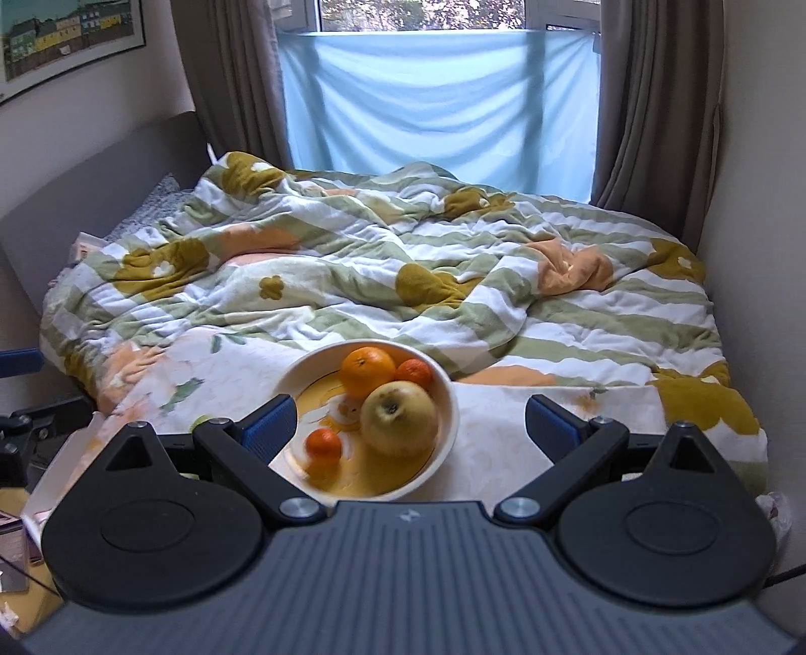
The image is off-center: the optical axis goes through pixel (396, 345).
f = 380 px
### Relative to the camera, where is the green apple? Axes are x right, y down, z forward; units are cm.
(-0.8, 8.9, 31.0)

